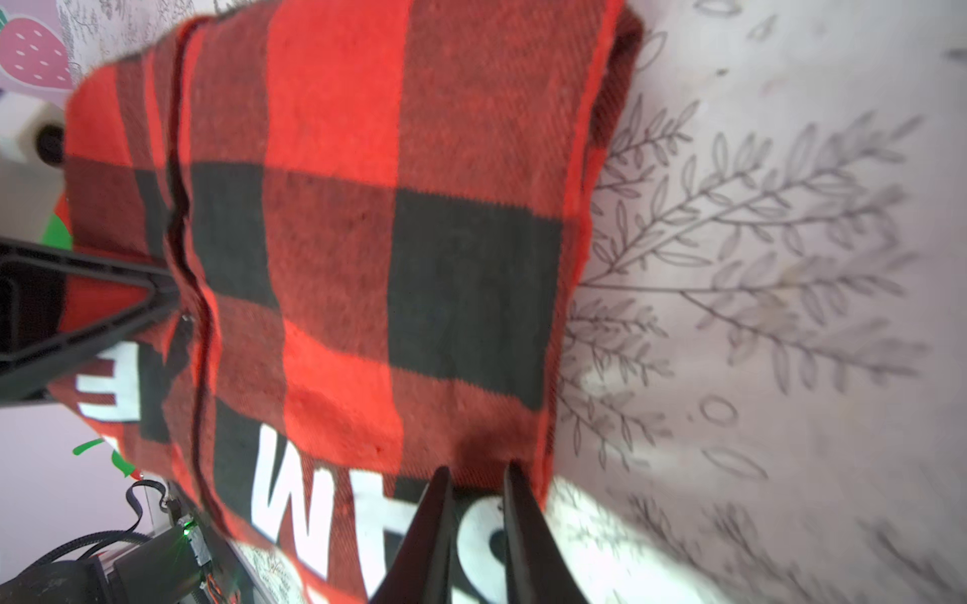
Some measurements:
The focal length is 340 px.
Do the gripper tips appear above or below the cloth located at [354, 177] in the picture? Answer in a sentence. In the picture, the gripper tips are below the cloth located at [354, 177].
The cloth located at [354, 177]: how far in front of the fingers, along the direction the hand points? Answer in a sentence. Measured along the approach axis, the fingertips are short of the cloth located at [354, 177] by 2.8 cm.
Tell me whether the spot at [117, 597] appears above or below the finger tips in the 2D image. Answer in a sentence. The spot at [117, 597] appears below the finger tips in the 2D image.
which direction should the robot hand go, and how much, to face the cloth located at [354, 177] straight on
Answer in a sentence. For a straight-on approach to the cloth located at [354, 177], shift the end effector 3.0 cm to the left and 7.4 cm up.
